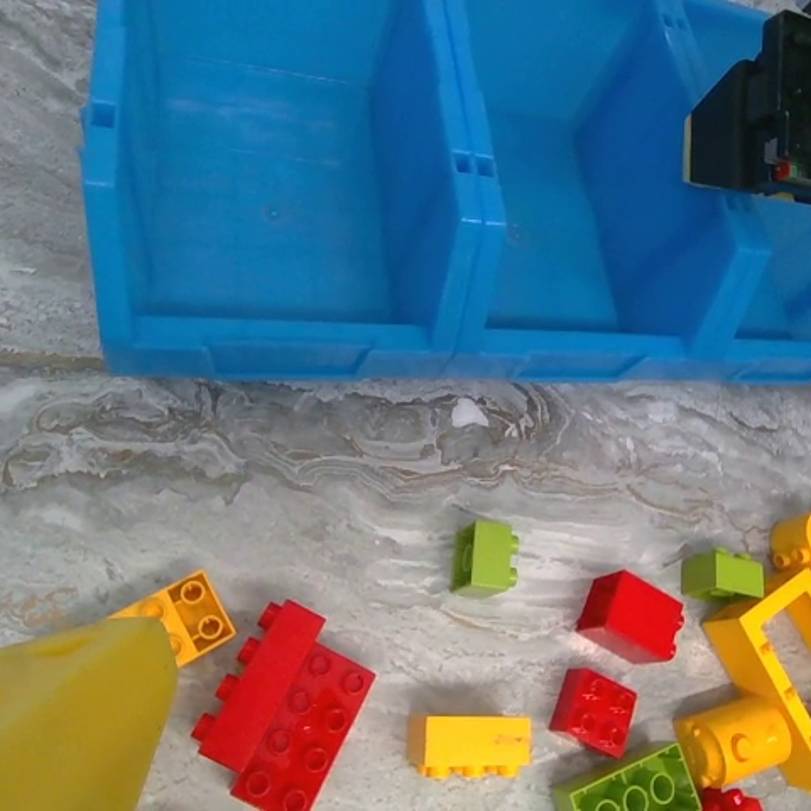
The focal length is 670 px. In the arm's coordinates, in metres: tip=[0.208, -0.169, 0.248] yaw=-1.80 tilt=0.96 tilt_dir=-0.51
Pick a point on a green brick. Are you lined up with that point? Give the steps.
Green brick: pixel (484, 573)
Going straight down, the gripper lands at: (306, 704)
Error right in the picture ≈ 0.074 m
Error up in the picture ≈ 0.058 m
Picture right, in the arm's axes = (cos(yaw), sin(yaw)) = (cos(-1.80), sin(-1.80)) = (-0.227, -0.974)
Picture up, in the arm's axes = (-sin(yaw), cos(yaw)) = (0.974, -0.227)
Move = error right × picture right + error up × picture up = 0.074 × (-0.227, -0.974) + 0.058 × (0.974, -0.227) = (0.040, -0.085) m
Goal = tip + move = (0.208, -0.169) + (0.040, -0.085) = (0.248, -0.254) m
Distance to move = √(0.040² + (-0.085)²) = 0.094 m
Lined up (within 0.02 m)? 0.094 ≥ 0.02, so no
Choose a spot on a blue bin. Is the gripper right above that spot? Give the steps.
Blue bin: pixel (340, 190)
Going straight down, the gripper lands at: (306, 704)
Error right in the picture ≈ -0.013 m (as if seen from straight overhead; perspective puts the point's pixel right of the landing spot)
Error up in the picture ≈ 0.279 m
Picture right, in the arm's axes = (cos(yaw), sin(yaw)) = (cos(-1.80), sin(-1.80)) = (-0.227, -0.974)
Picture up, in the arm's axes = (-sin(yaw), cos(yaw)) = (0.974, -0.227)
Move = error right × picture right + error up × picture up = -0.013 × (-0.227, -0.974) + 0.279 × (0.974, -0.227) = (0.275, -0.051) m
Goal = tip + move = (0.208, -0.169) + (0.275, -0.051) = (0.483, -0.220) m
Distance to move = √(0.275² + (-0.051)²) = 0.280 m
Lined up (within 0.02 m)? 0.280 ≥ 0.02, so no
